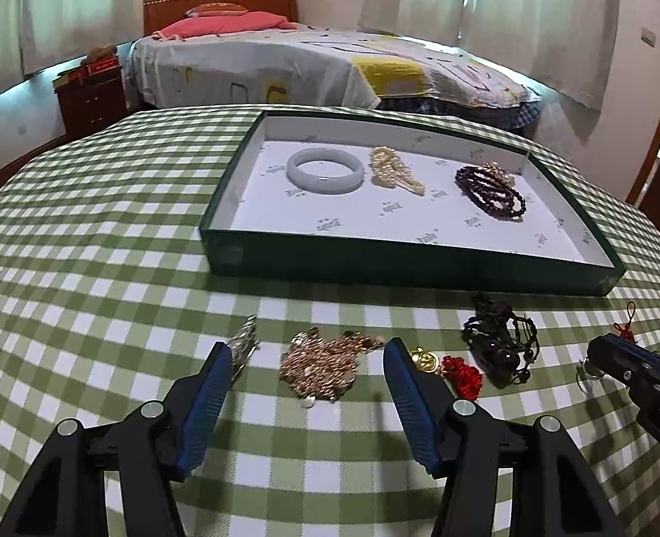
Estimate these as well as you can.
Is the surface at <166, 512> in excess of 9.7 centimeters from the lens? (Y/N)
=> N
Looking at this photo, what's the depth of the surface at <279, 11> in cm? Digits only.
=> 202.5
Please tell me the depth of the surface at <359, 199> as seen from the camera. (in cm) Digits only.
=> 24.9
